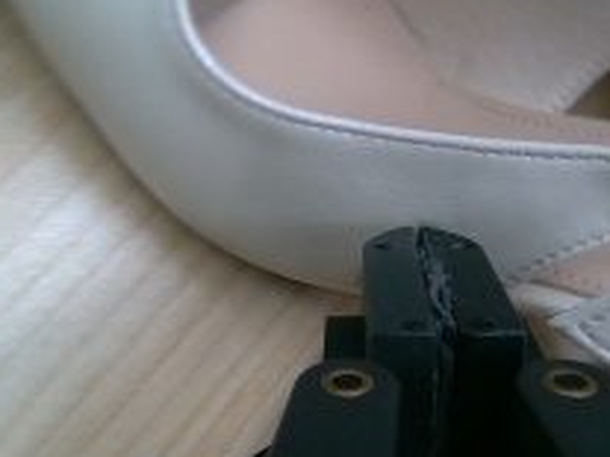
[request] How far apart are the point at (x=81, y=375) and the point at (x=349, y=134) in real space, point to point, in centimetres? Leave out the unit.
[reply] 7
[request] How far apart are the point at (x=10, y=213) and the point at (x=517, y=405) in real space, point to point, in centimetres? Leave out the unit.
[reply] 10
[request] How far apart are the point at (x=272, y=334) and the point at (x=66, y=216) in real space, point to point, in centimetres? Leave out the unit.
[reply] 5
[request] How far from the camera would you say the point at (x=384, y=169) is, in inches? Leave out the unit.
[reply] 4
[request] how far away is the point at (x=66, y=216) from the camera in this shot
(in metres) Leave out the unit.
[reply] 0.12
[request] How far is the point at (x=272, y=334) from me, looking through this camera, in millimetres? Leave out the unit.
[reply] 130
